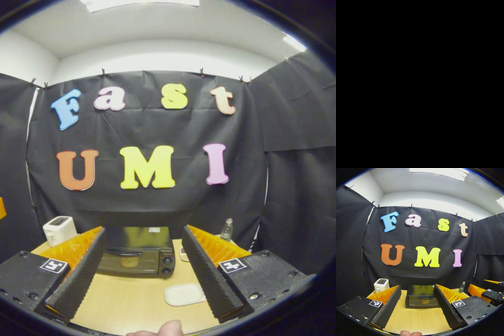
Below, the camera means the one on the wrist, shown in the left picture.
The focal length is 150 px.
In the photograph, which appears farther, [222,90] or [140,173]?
[222,90]

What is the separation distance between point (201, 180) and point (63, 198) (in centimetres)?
94.3

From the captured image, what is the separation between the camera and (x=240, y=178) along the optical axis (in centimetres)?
101.3

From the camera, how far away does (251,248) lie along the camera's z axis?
98.8 cm

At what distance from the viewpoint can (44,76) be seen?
2.328 ft

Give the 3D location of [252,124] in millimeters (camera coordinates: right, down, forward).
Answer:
(737, -414, 1074)

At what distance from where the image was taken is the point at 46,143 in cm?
77.2

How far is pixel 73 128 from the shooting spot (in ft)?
2.862

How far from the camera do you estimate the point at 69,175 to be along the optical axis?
84.1 cm

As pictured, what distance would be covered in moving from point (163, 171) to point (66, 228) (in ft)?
2.348

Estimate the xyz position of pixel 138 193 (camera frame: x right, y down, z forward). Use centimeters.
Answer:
(-18.8, 18.7, 93.7)

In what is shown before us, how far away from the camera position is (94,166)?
2.933 ft

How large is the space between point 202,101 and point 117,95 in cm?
65.3

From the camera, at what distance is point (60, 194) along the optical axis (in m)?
0.794

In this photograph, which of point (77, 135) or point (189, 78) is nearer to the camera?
point (77, 135)

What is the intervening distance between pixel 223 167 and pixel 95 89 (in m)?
1.167

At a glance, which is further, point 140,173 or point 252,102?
point 252,102

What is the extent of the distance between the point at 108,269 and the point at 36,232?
707 millimetres

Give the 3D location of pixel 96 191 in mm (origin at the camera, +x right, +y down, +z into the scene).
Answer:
(-464, 180, 885)

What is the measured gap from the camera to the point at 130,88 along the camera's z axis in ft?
3.168

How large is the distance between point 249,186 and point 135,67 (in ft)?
4.696
